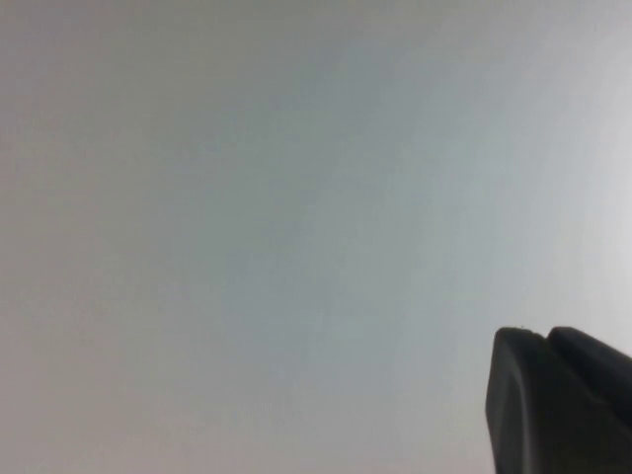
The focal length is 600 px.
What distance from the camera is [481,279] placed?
2.301ft

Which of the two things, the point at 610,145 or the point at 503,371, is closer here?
the point at 503,371

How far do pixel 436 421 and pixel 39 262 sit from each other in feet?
1.658

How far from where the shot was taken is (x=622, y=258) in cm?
70.7

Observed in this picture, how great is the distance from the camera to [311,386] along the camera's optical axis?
0.729 metres

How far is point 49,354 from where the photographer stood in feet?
2.283

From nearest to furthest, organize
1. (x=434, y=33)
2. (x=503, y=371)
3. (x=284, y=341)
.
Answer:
(x=503, y=371) < (x=434, y=33) < (x=284, y=341)

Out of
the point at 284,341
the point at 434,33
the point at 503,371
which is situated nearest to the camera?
the point at 503,371

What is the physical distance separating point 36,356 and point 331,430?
355mm

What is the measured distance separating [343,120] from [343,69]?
5.4cm

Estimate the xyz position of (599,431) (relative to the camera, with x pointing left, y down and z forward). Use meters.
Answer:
(-0.035, 0.022, 0.074)

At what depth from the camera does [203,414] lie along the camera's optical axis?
2.354 feet

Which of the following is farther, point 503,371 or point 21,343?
point 21,343

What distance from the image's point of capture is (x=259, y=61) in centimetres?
63.9

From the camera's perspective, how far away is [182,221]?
2.324 ft

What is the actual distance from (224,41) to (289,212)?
199 millimetres

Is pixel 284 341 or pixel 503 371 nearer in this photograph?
pixel 503 371

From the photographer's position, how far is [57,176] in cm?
69.7

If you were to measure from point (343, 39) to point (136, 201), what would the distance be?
298 mm

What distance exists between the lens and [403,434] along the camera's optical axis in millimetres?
732

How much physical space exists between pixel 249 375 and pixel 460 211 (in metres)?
0.318

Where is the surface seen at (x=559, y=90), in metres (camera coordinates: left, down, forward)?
(-0.276, -0.180, 0.676)

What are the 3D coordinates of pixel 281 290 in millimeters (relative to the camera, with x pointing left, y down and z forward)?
(37, 48, 718)
